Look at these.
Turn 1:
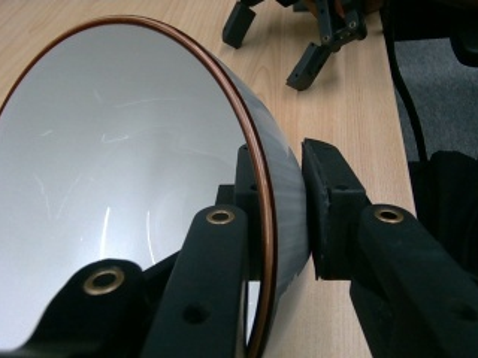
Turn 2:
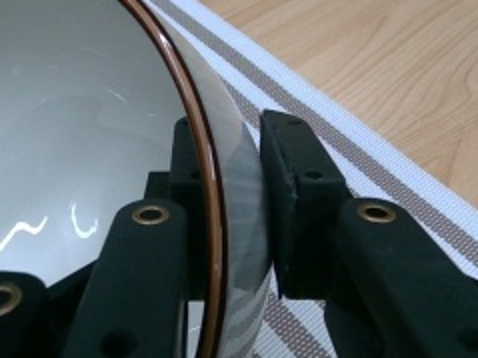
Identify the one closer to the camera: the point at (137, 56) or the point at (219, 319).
I'd say the point at (219, 319).

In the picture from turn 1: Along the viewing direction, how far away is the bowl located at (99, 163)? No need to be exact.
Around 173 millimeters.

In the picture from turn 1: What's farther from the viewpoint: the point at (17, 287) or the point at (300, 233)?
My answer is the point at (17, 287).

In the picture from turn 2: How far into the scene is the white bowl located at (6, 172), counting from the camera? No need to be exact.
Looks like 166 millimeters.

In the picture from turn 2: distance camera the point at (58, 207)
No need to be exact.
About 171 millimeters.

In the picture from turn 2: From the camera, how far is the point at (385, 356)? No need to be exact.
The camera is 62 millimeters from the point at (385, 356).

